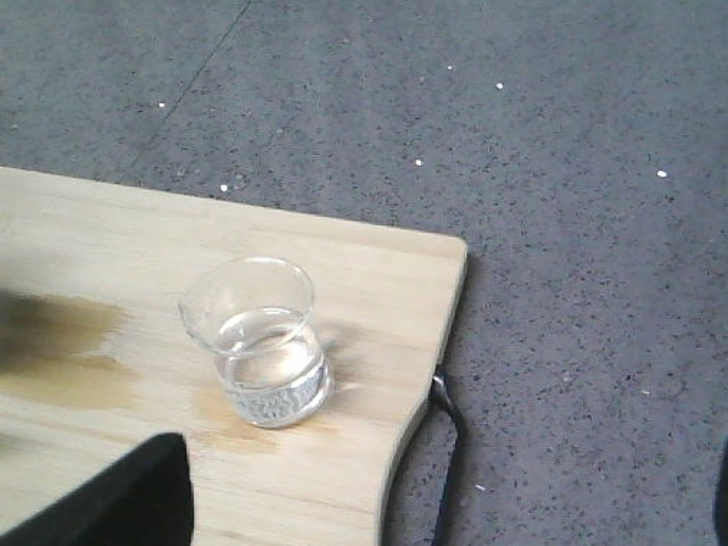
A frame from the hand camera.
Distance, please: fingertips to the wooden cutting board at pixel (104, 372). 10.4 inches.
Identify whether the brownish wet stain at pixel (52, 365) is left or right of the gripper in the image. Left.
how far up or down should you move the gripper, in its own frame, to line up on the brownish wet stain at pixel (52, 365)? 3.1 inches down.
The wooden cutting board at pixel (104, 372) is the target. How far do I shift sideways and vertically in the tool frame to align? 6.4 inches to the left, then 3.1 inches down.
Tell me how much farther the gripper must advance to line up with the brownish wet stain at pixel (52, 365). 7.7 inches.
